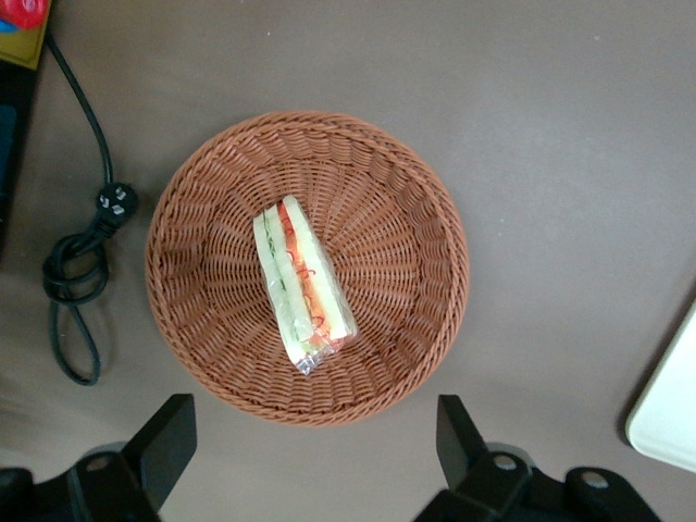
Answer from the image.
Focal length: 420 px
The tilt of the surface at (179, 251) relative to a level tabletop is 60 degrees.
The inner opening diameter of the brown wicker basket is 27.3 centimeters.
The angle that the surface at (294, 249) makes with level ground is 44 degrees.
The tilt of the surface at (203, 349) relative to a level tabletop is 58 degrees.
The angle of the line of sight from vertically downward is 12 degrees.
